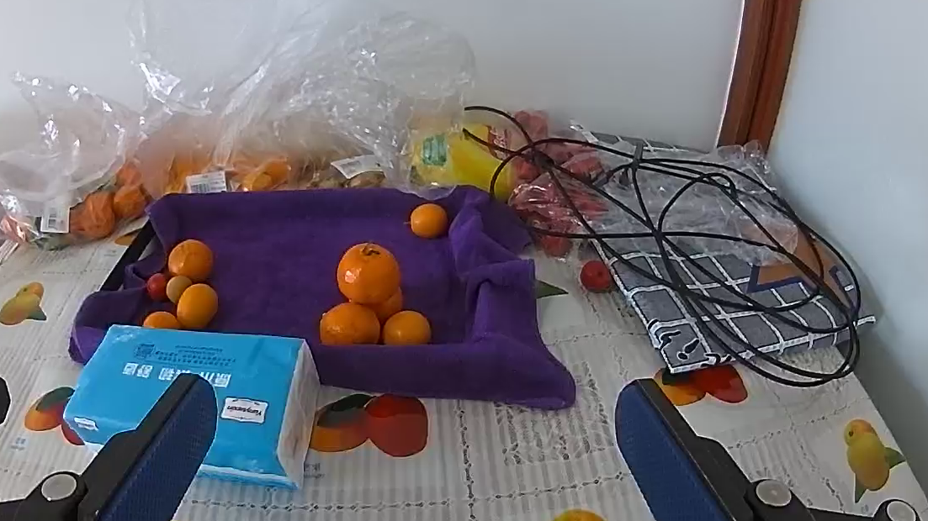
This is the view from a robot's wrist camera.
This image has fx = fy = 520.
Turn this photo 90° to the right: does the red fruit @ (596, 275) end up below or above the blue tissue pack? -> below
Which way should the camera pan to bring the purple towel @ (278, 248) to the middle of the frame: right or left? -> left
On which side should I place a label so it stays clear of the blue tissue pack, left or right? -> right
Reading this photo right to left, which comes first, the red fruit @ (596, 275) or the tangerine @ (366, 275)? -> the red fruit
